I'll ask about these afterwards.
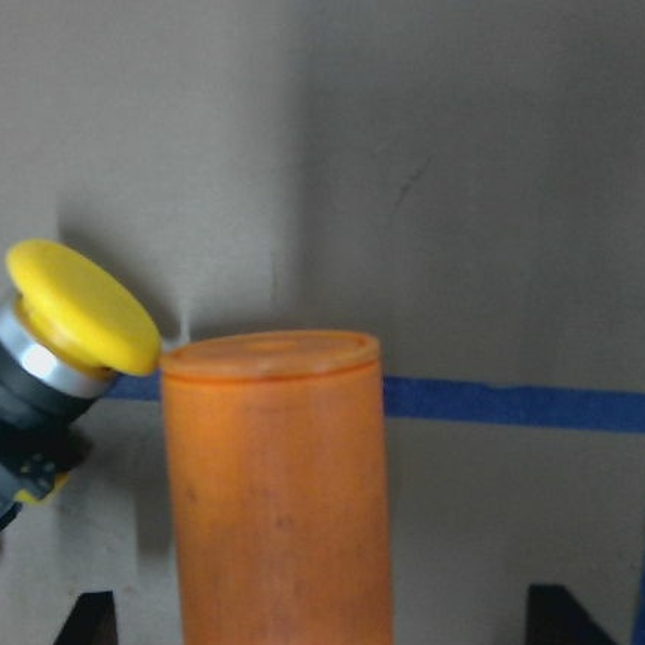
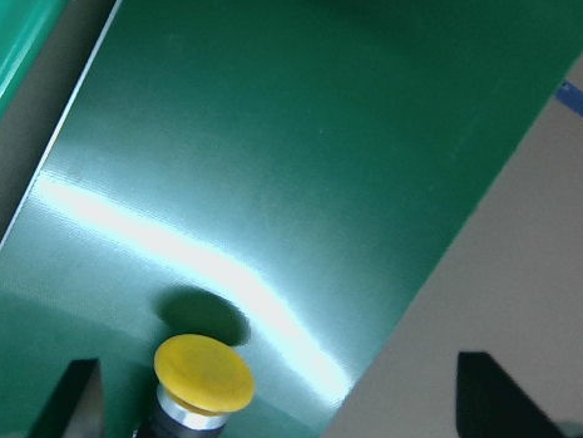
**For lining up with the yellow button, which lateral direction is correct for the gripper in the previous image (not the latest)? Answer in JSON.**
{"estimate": "left"}

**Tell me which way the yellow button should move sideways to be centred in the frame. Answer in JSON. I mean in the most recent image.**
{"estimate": "right"}

